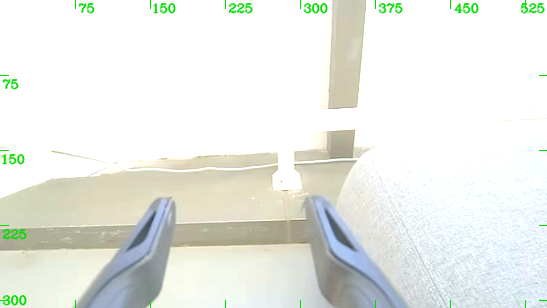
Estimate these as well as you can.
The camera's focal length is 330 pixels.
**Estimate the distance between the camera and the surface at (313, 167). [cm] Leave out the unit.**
92.0

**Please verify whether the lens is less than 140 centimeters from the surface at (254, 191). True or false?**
True.

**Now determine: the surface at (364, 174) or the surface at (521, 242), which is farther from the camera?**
surface at (364, 174)

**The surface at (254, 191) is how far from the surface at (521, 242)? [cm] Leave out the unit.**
59.5

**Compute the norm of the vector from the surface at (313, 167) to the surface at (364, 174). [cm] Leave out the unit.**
46.0

